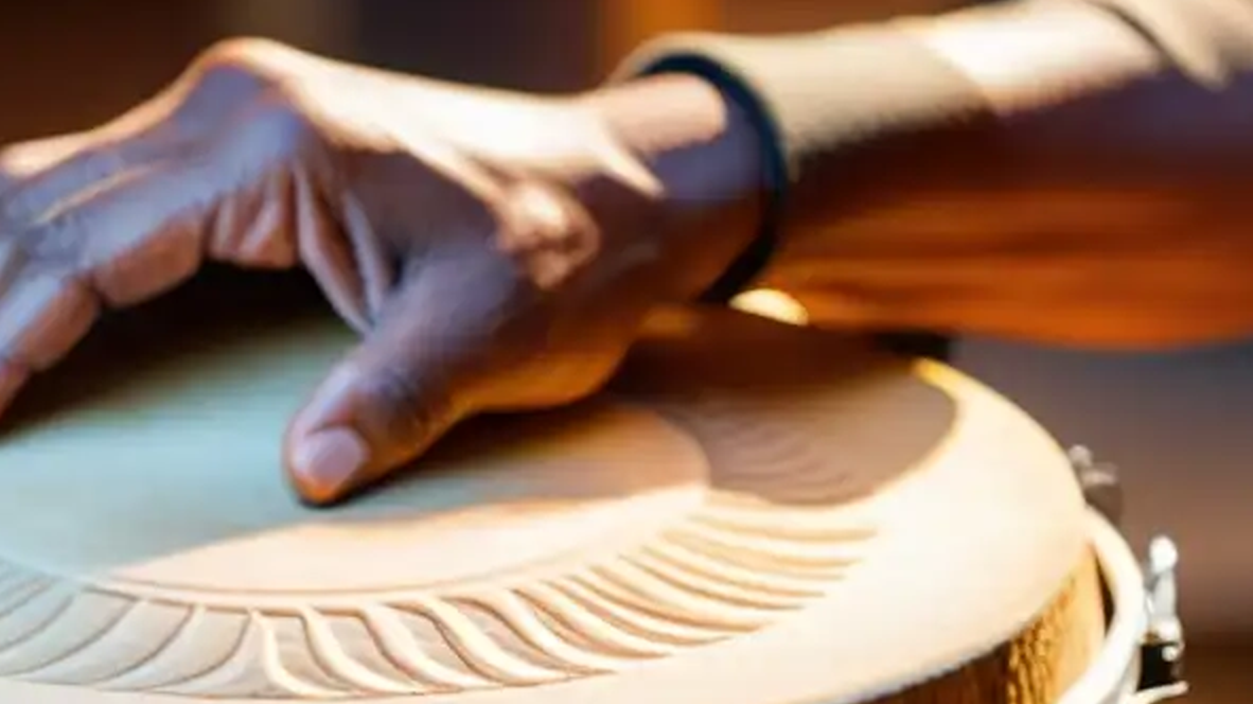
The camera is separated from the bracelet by 110.3 cm.
